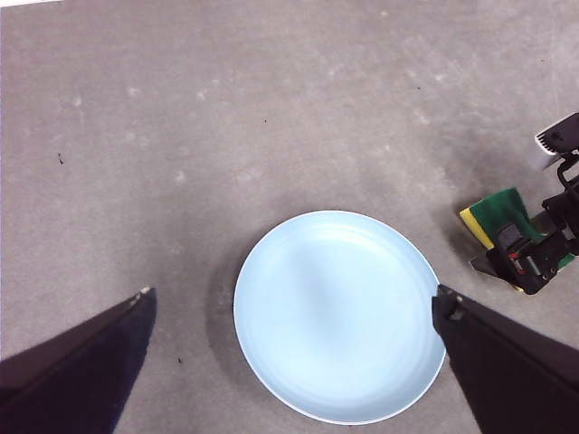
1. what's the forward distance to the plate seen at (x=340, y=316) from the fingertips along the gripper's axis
Approximately 22.9 centimetres.
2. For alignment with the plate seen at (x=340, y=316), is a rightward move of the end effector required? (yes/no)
Yes
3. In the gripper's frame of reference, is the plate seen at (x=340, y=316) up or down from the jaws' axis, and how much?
Down by 16.1 centimetres.
